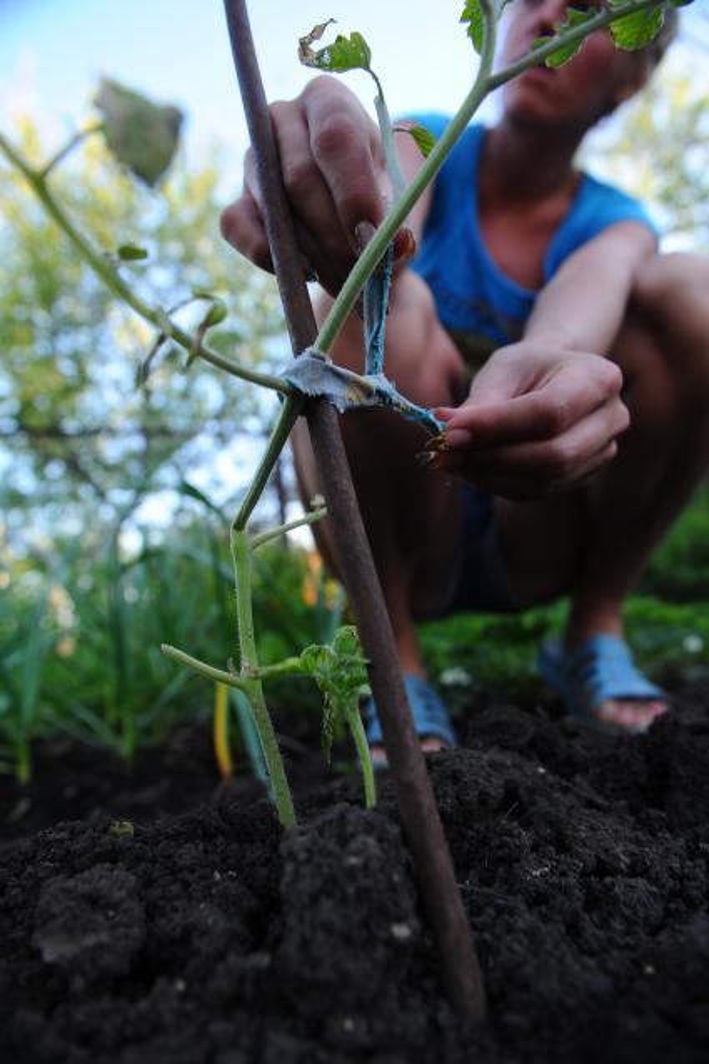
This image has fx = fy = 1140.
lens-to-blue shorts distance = 150.4cm
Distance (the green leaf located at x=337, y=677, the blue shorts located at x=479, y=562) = 89.3cm
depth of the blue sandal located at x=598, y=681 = 125.3cm
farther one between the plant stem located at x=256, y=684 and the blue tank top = The blue tank top
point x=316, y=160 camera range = 67.5cm
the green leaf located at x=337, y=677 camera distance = 62.8cm
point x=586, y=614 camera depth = 140.2cm
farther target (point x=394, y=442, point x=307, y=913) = Point x=394, y=442
